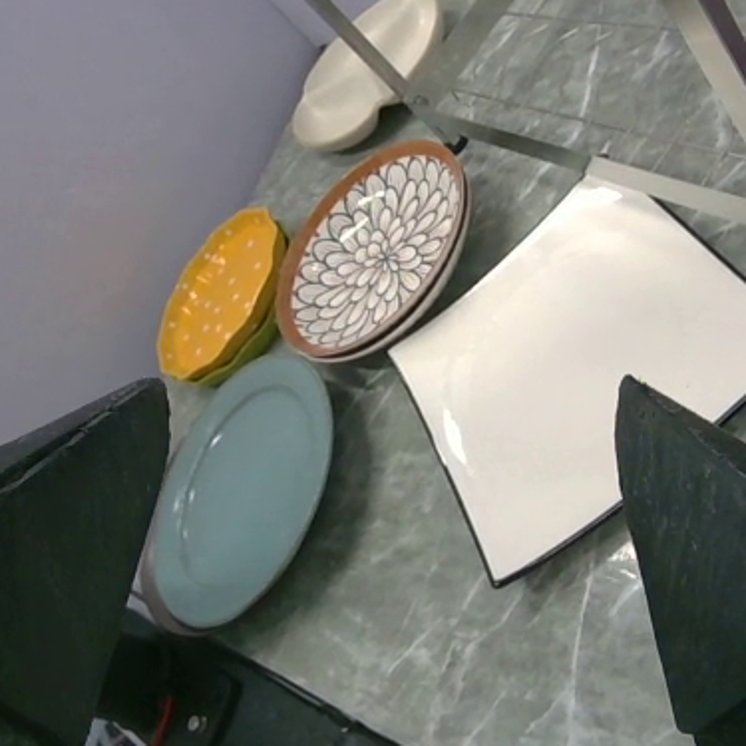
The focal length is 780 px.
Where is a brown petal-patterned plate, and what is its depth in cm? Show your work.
Location: (374, 239)
Edge pixels: (301, 353), (451, 154)
Apparent span = √((451 − 301)² + (353 − 154)²) = 249 px
Physical span ≈ 20.1 cm
Distance = focal length × physical span ÷ apparent span = 780 × 20.1 ÷ 249 = 63.0 cm
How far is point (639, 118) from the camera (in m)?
0.58
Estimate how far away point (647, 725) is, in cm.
36.7
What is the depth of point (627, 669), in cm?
38.7
